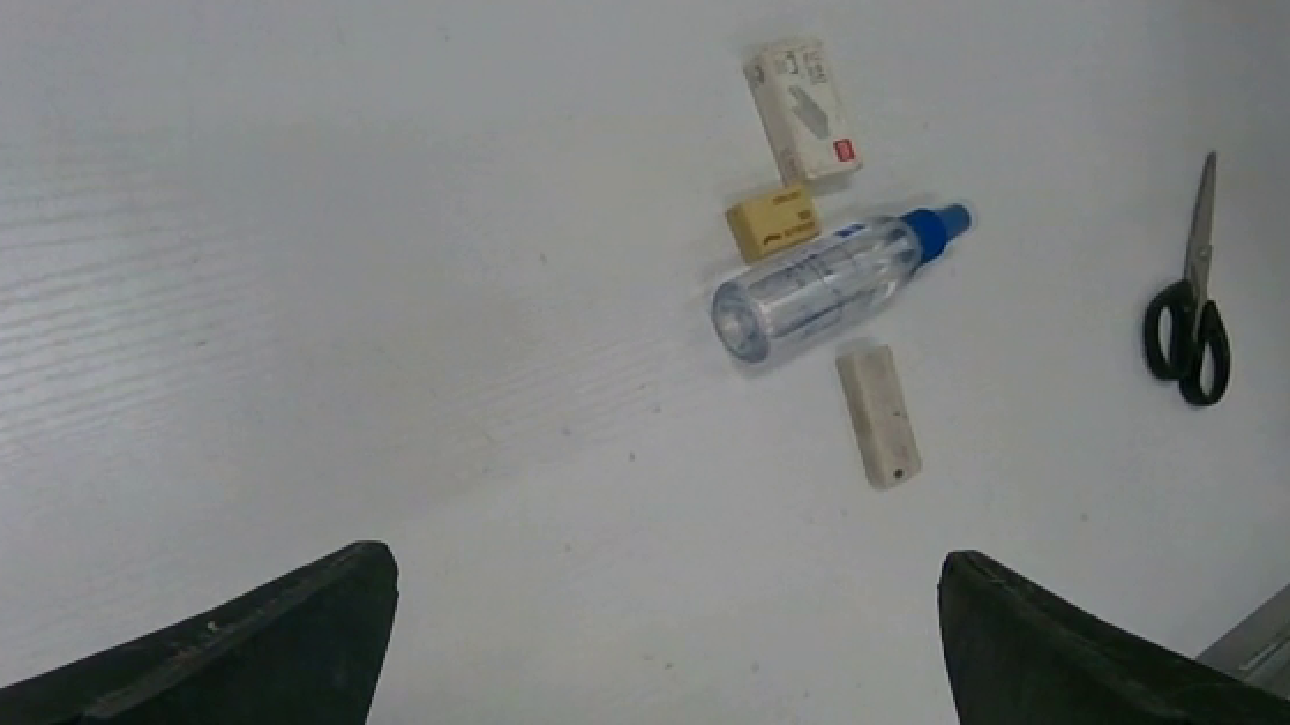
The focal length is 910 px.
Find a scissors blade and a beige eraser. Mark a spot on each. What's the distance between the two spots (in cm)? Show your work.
Scissors blade: pixel (1198, 250), depth ≈ 49.1 cm
Beige eraser: pixel (871, 379), depth ≈ 35.8 cm
Offset across the image ≈ 22.3 cm
Depth offset = 49.1 - 35.8 = 13.3 cm
Distance = √(offset across the image² + depth offset²) = √(22.3² + 13.3²) = 26.0 cm
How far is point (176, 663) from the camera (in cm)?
9.1
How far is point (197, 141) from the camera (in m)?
0.261
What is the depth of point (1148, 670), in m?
0.093
